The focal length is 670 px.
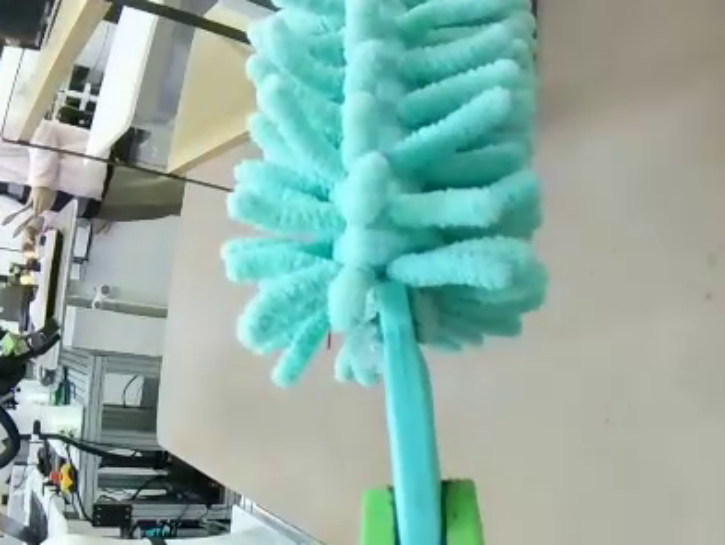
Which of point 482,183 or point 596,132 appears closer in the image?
point 482,183

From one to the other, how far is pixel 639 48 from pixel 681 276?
18.4cm

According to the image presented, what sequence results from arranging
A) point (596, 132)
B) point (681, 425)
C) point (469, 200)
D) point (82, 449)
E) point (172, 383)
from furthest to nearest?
point (82, 449) → point (172, 383) → point (596, 132) → point (681, 425) → point (469, 200)

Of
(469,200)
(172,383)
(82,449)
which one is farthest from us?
(82,449)

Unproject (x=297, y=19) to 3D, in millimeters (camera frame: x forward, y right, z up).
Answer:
(162, -17, 64)

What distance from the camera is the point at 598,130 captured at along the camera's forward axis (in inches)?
19.55

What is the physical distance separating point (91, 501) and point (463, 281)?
206.0 cm

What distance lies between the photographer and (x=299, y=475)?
756 mm

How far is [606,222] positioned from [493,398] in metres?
0.180

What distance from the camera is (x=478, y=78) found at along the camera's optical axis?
5.67 inches

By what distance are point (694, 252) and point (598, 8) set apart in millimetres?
235

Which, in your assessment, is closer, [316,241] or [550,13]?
[316,241]

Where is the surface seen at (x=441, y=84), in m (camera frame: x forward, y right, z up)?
(0.146, 0.017, 0.042)

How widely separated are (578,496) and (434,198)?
389 mm

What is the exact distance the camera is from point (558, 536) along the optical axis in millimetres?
462

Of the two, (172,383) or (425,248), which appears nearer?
(425,248)

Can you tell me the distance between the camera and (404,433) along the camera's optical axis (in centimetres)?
12.5

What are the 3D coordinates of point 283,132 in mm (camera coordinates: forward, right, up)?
(154, -19, 33)

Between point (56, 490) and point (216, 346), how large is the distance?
134.4 cm

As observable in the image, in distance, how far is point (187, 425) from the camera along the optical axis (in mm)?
1076

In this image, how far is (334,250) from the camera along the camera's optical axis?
0.480 ft

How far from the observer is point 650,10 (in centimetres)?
46.1

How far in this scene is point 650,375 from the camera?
418mm
